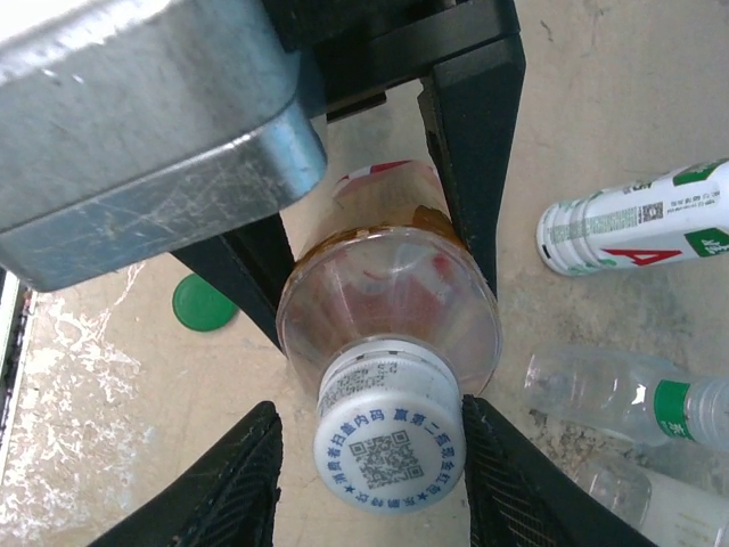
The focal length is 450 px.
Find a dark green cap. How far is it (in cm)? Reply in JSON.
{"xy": [205, 302], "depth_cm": 29.5}
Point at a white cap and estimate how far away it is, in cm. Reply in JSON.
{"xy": [391, 442], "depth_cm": 8.5}
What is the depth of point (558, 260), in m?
0.37
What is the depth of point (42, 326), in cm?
26.7
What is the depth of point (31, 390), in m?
0.26
